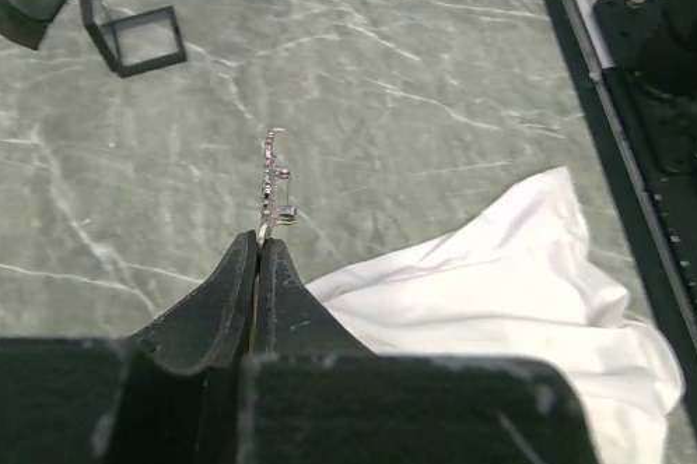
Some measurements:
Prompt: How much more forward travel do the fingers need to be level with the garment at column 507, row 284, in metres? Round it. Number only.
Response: 0.13

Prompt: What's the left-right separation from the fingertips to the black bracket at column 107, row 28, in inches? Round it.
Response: left 7

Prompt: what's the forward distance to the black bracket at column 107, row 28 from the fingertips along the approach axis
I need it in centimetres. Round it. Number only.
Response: 37

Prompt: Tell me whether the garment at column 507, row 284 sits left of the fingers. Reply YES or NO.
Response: NO

